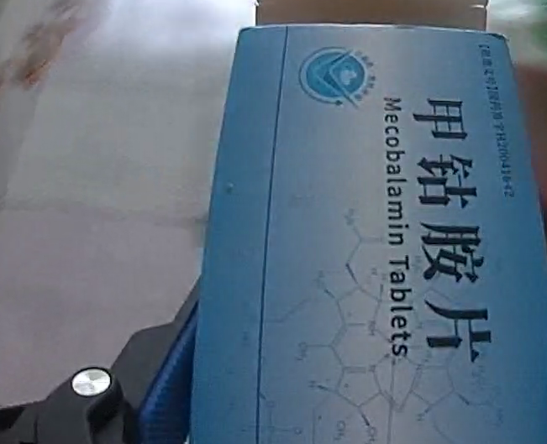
Tell me how far into the scene point (381, 173) sits, measured from the camera. In cm, please. Number only. -> 10.0
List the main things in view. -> medicine box, black and blue gripper part
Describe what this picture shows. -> A blue box of Mecobalamin Tablets with Chinese lettering is seen up close beside a black and blue gripper part, against a blurry pale background.
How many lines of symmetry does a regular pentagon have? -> A regular pentagon has five lines of symmetry.
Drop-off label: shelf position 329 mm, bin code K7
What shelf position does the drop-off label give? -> The label gives a shelf position of 329 mm.
The blue tablet box at (378, 304) is how far from the camera, in cm? Number only. -> 9.0
how far is the blue tablet box at (378, 304) from point (283, 148) in real life
In cm, please. Number only. -> 3.7
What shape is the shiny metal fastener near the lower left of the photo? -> The shiny metal fastener is round.
Of point (322, 108) and point (518, 408), which has the smaller depth? -> point (518, 408)
